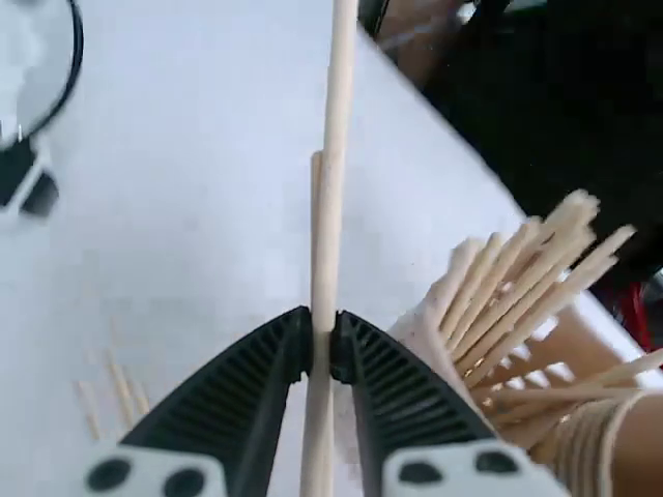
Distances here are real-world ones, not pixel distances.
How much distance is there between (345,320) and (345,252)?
0.736 feet

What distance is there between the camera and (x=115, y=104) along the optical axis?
0.33 metres

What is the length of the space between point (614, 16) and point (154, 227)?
1.624 feet

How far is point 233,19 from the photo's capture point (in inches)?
15.60

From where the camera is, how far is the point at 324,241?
0.13 meters

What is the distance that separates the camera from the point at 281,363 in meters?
0.11

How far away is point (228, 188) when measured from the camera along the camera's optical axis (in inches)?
13.37

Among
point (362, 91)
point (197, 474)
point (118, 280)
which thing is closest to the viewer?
point (197, 474)

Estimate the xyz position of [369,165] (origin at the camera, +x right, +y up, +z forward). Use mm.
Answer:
(23, 70, 390)

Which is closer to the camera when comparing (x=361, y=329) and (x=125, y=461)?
(x=125, y=461)

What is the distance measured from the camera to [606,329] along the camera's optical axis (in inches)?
16.14

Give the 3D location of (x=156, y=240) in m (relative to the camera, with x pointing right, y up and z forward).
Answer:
(-0.122, 0.005, 0.310)

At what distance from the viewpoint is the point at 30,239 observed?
0.28 meters

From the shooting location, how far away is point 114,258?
29.7 centimetres

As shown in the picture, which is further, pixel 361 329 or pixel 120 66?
pixel 120 66

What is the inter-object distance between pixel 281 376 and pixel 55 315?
226mm

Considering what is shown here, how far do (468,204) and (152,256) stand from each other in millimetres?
260

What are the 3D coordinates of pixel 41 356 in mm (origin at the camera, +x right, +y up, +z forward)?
(-169, -61, 265)

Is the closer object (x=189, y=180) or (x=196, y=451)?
(x=196, y=451)

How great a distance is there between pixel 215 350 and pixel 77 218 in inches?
4.79

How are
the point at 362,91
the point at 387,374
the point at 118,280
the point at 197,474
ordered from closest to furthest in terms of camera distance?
the point at 197,474
the point at 387,374
the point at 118,280
the point at 362,91

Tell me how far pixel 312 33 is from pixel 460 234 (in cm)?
22.2

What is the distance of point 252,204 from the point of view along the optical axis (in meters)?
0.34
